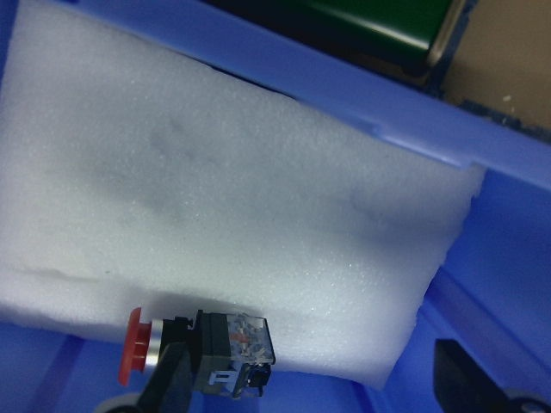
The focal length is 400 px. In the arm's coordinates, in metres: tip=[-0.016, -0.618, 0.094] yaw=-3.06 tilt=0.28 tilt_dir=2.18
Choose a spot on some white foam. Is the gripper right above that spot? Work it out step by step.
White foam: at (169, 187)
Spot straight below the gripper: (281, 264)
Error right in the picture ≈ -0.058 m
Error up in the picture ≈ 0.050 m
Picture right, in the arm's axes = (cos(yaw), sin(yaw)) = (cos(-3.06), sin(-3.06)) = (-0.997, -0.082)
Picture up, in the arm's axes = (-sin(yaw), cos(yaw)) = (0.082, -0.997)
Move = error right × picture right + error up × picture up = -0.058 × (-0.997, -0.082) + 0.050 × (0.082, -0.997) = (0.062, -0.045) m
New position = tip + move = (-0.016, -0.618) + (0.062, -0.045) = (0.046, -0.663) m
Distance to move = √(0.062² + (-0.045)²) = 0.077 m
Lined up (within 0.02 m)? 0.077 ≥ 0.02, so no
